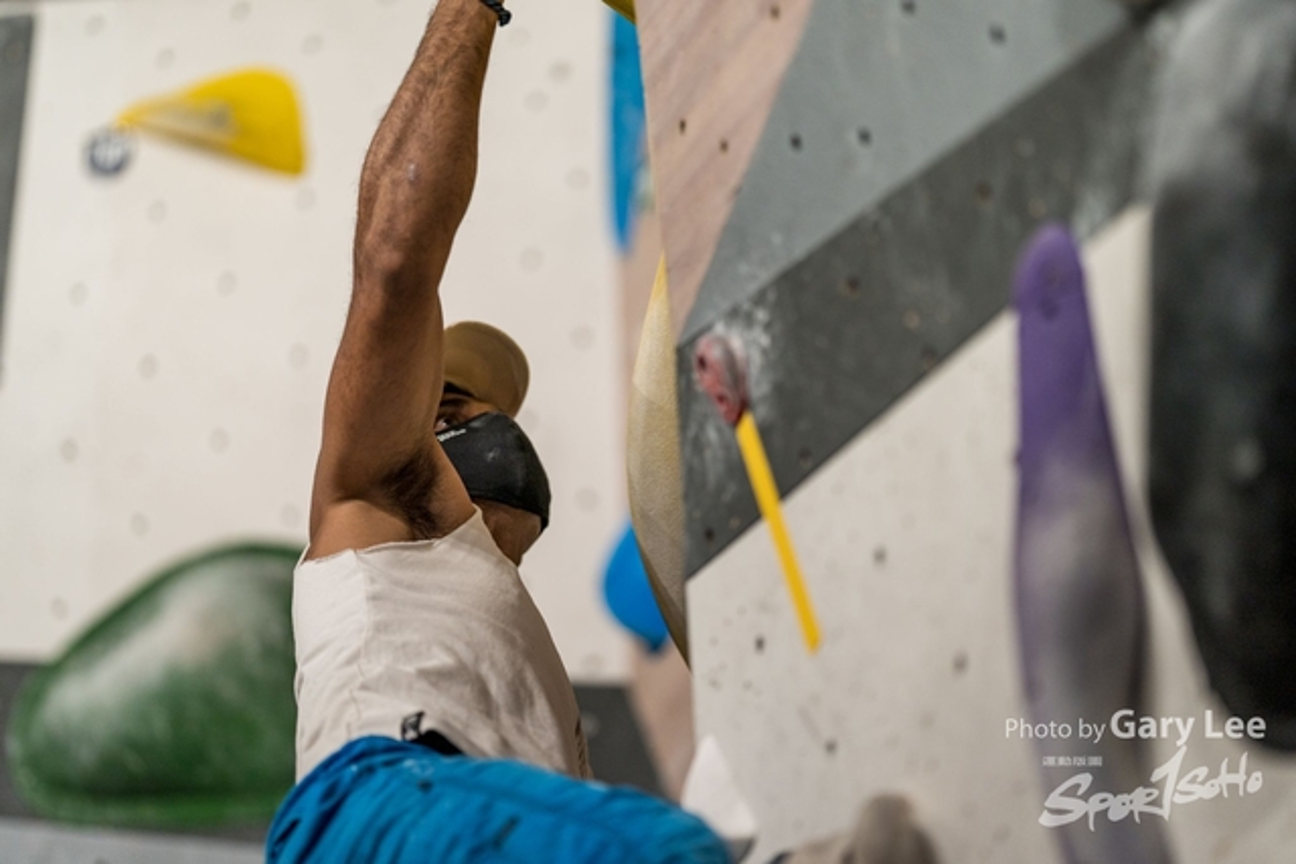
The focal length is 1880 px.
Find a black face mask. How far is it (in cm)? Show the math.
Position in the image: (499, 464)
Opposite edges: (454, 425), (547, 508)
Apparent size = sqrt((547 - 454)^2 + (508 - 425)^2) = 125 px
Real size ≈ 14.9 cm
Depth = focal length * real size / apparent size = 1880 * 14.9 / 125 = 224.1 cm
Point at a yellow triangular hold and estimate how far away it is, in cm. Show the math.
Position in the image: (231, 118)
Opposite edges: (122, 112), (300, 126)
Apparent size = sqrt((300 - 122)^2 + (126 - 112)^2) = 179 px
Real size ≈ 36.0 cm
Depth = focal length * real size / apparent size = 1880 * 36.0 / 179 = 378.1 cm
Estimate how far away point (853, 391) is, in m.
1.511
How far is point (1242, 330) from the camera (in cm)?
130.5
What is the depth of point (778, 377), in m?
1.571
